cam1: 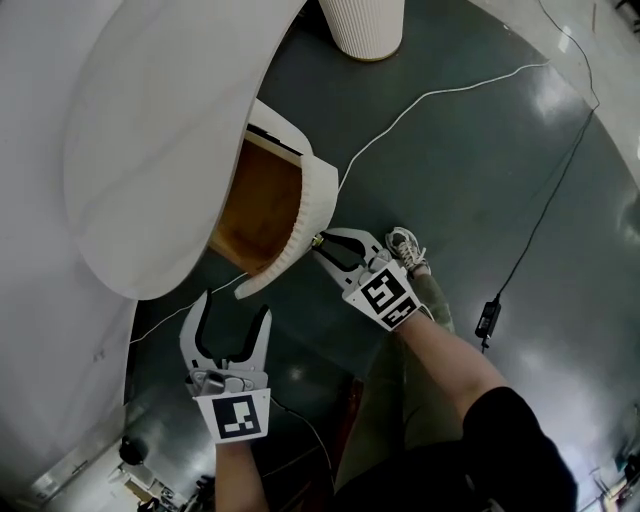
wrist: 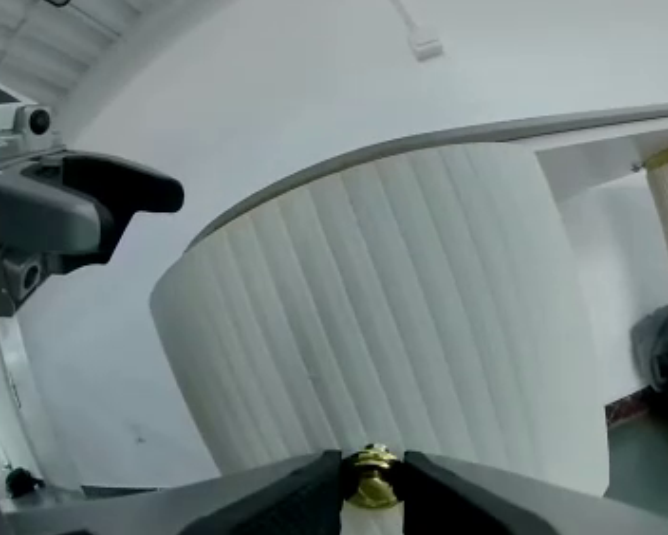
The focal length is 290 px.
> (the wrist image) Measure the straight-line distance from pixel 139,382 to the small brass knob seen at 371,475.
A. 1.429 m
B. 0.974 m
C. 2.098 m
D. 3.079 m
A
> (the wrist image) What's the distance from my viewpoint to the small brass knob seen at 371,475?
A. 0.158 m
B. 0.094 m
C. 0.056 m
B
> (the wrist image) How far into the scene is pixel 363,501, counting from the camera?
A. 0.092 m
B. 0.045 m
A
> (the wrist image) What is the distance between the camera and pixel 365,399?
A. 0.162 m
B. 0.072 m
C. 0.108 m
C
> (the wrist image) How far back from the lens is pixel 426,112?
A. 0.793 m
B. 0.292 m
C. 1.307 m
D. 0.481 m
A
